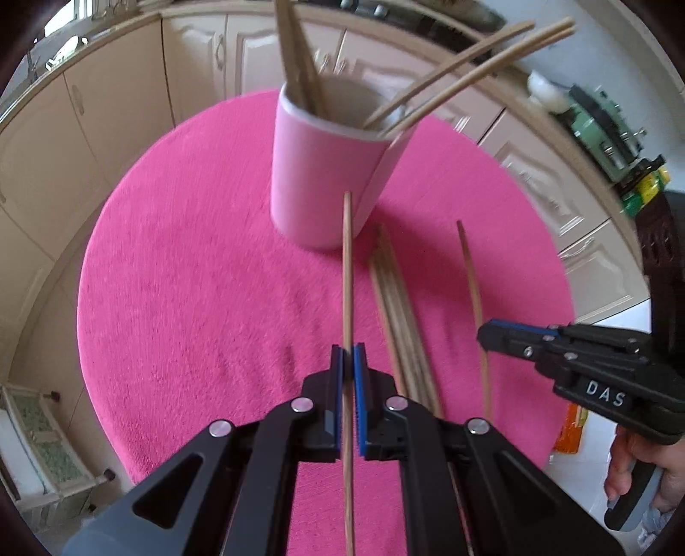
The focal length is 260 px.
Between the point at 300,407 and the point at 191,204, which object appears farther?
the point at 191,204

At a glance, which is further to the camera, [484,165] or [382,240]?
[484,165]

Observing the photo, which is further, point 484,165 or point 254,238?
point 484,165

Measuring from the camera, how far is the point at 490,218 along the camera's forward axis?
0.276m

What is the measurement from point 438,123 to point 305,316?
14.39 inches

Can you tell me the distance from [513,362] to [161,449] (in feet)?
0.984

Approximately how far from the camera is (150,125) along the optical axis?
2.544 ft

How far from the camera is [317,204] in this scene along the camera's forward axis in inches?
6.20

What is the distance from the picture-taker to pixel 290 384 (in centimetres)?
16.0

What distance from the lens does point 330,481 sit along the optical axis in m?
0.138

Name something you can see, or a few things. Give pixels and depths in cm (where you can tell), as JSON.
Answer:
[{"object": "round pink mat", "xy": [193, 278], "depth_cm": 17.0}, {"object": "pink cup", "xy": [326, 180], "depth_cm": 13.8}, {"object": "small white rack", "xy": [39, 445]}]

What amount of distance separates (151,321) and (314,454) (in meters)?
0.156

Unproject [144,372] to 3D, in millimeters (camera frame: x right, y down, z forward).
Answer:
(-138, 59, 136)

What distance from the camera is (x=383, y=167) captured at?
0.133 m

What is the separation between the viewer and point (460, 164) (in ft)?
0.999

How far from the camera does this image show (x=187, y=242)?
0.178m

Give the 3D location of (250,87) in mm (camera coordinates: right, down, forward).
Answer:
(-308, -648, 635)

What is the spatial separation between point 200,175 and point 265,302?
0.466ft
